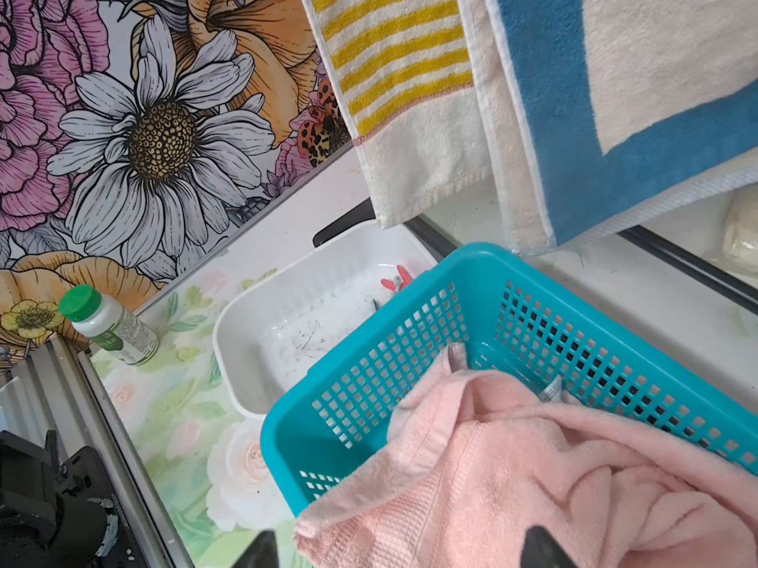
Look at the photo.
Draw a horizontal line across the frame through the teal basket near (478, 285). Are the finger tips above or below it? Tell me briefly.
In the frame, the finger tips are below the teal basket near (478, 285).
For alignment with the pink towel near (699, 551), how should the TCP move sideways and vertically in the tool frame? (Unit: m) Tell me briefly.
0.178 m to the right and 0.135 m down, roughly.
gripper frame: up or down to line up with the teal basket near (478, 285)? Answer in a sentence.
For pointing at the teal basket near (478, 285), the required vertical shift in the gripper's own frame is down.
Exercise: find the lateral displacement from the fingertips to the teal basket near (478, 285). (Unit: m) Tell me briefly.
Close to 0.072 m to the right.
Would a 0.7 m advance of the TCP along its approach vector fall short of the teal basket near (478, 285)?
No.
